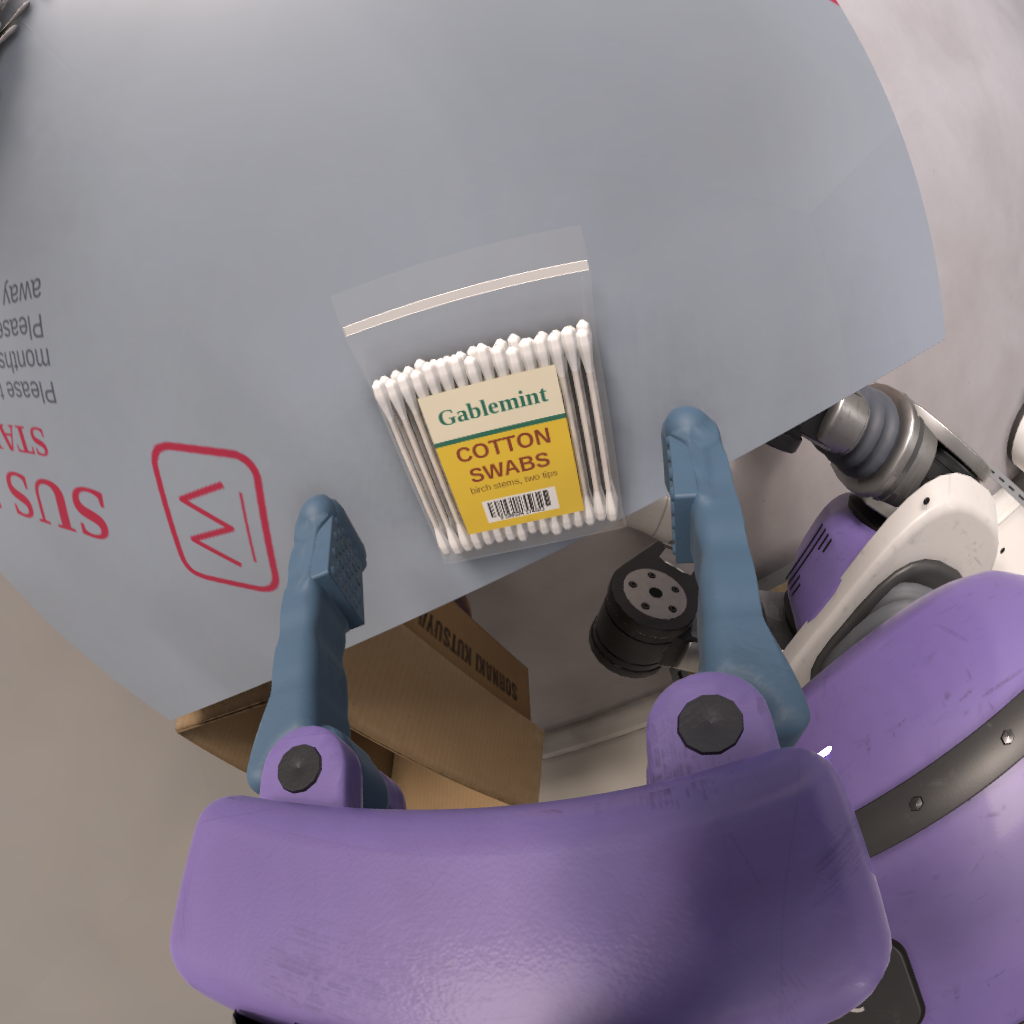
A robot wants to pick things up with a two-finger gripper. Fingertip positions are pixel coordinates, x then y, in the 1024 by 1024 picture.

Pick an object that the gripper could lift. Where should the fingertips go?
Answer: [[385, 473], [629, 416]]

